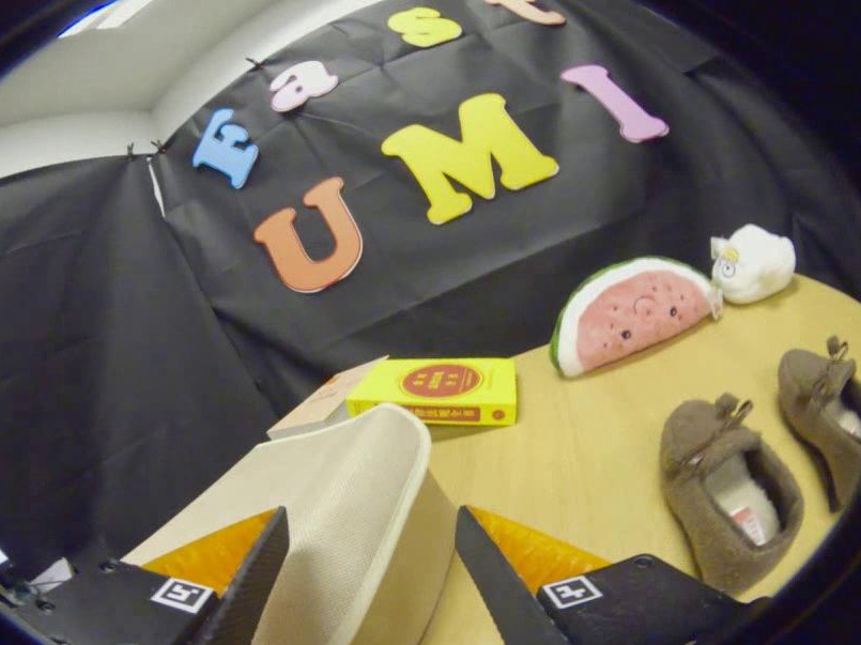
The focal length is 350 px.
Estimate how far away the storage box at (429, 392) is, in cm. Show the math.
Physical size ≈ 25.4 cm
Opposite edges: (351, 392), (516, 392)
Apparent size = 516 − 351 = 165 px
Distance from the camera = focal length × physical size ÷ apparent size = 350 × 25.4 ÷ 165 = 53.9 cm
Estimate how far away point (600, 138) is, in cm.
51.7
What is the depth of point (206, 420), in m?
0.927
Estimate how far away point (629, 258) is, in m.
0.619
